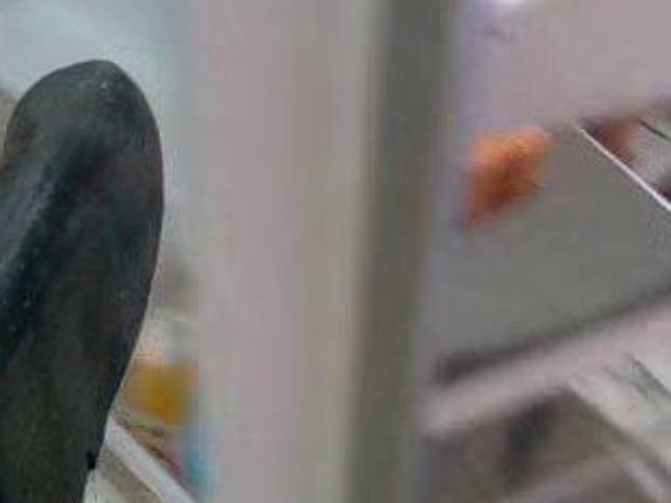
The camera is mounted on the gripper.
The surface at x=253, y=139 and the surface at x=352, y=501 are 26.1 cm apart.
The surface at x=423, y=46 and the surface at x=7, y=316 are 28.3 cm apart.
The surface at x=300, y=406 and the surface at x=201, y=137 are 17.3 cm apart.
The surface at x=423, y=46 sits 32.9 cm from the camera.
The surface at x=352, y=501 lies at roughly 51.7 cm from the camera.
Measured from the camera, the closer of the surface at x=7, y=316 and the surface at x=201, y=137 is the surface at x=7, y=316.
